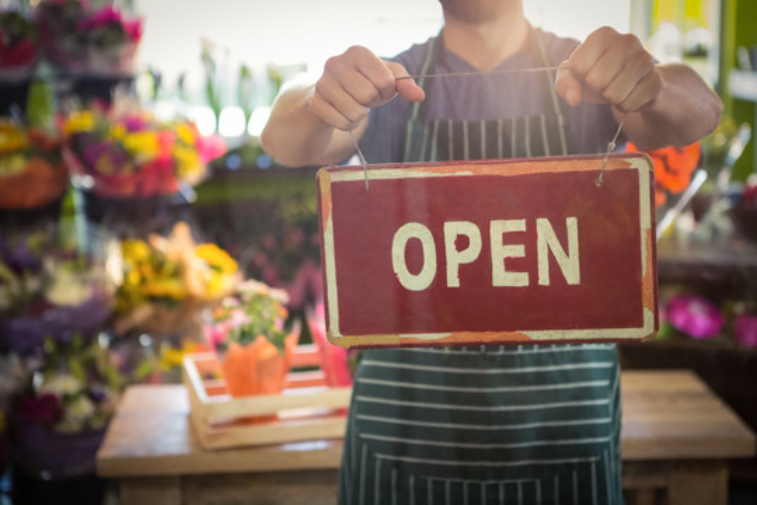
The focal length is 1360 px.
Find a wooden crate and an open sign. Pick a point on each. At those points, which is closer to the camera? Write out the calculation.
Wooden crate: pixel (264, 410), depth: about 227.7 cm
Open sign: pixel (488, 251), depth: about 135.4 cm
Depths: 135.4 < 227.7
Closer: open sign
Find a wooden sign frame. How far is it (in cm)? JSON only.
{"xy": [485, 176], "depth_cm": 134.7}
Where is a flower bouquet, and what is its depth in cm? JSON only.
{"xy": [135, 152], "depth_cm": 344.3}
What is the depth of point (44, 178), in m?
3.377
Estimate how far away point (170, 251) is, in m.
3.421
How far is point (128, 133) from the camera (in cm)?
346.0
